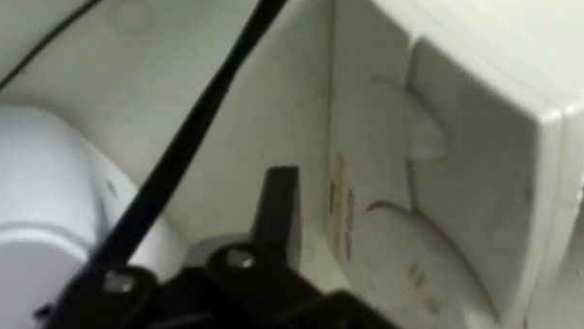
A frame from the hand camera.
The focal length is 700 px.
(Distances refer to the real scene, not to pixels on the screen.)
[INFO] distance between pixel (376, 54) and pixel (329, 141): 1.8 inches
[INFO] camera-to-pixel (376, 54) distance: 6.3 inches
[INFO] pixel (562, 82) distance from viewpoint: 5.1 inches
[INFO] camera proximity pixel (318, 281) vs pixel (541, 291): pixel (541, 291)
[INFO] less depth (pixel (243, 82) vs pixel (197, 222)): pixel (243, 82)
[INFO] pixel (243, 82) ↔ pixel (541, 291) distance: 3.5 inches
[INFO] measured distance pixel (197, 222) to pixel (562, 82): 4.8 inches
